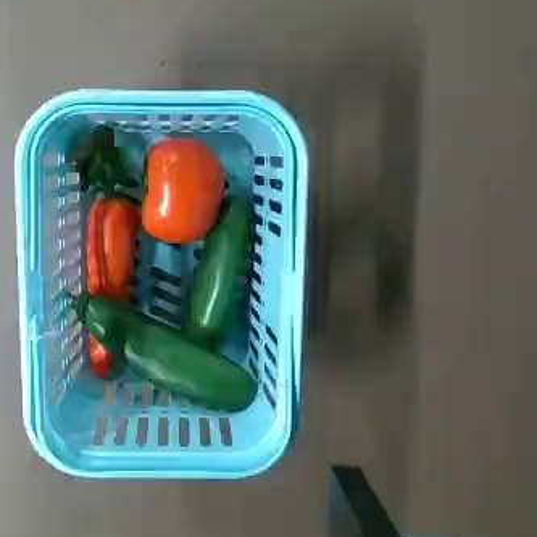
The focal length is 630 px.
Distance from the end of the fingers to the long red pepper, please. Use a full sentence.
The long red pepper sits 39 centimeters from the gripper's fingertips.
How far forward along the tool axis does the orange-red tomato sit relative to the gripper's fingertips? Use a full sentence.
Along where the gripper points, the separation between its tips and the orange-red tomato is 35 centimeters.
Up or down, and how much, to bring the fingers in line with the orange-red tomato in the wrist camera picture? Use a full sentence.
The gripper's vertical error to the orange-red tomato, expressed in its own frame, is 6 centimeters up.
